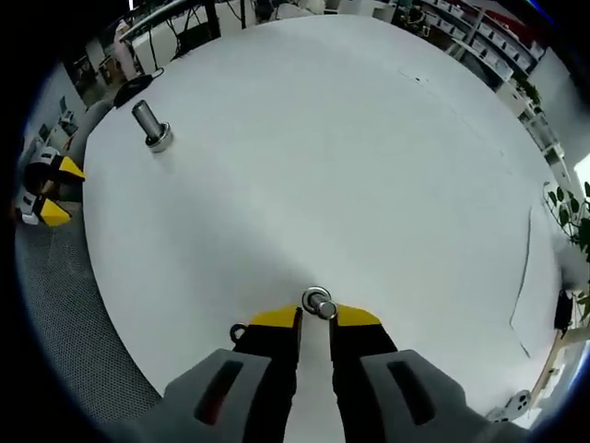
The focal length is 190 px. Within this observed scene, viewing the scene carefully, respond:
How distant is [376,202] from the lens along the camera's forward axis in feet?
0.54

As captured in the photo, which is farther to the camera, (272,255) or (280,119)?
(280,119)

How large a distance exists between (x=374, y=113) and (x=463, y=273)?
0.21 meters

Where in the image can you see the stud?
(150,125)

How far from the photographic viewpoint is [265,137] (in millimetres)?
182

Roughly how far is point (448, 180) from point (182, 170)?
29.1cm

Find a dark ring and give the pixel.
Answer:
(237, 329)

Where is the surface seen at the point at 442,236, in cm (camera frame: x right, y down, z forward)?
(13.3, 1.6, 15.7)

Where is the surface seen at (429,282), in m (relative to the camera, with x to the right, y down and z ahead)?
(0.108, 0.055, 0.142)

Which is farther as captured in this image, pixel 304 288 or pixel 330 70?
pixel 330 70

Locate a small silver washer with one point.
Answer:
(316, 300)

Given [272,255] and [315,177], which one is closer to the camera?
[272,255]

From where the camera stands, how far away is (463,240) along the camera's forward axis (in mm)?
156

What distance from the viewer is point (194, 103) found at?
0.20 m

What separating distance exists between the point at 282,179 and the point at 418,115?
21.4cm

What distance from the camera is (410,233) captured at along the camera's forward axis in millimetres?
156

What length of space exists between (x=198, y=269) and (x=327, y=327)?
11.1 centimetres

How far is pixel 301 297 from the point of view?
0.444ft

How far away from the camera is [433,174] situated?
7.06 inches

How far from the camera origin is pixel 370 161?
6.99 inches
